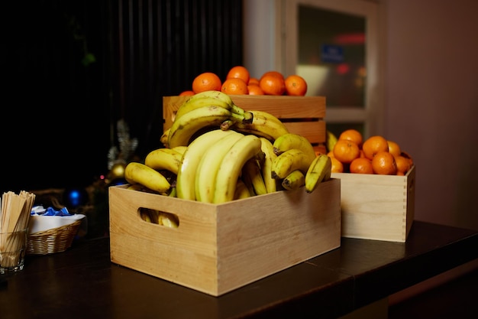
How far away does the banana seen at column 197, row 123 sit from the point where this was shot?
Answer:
5.1 feet
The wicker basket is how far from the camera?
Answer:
5.3 feet
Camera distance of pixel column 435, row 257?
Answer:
5.6 feet
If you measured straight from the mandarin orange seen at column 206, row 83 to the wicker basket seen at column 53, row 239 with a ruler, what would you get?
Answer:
1.8 feet
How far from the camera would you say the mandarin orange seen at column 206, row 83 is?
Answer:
6.3 feet
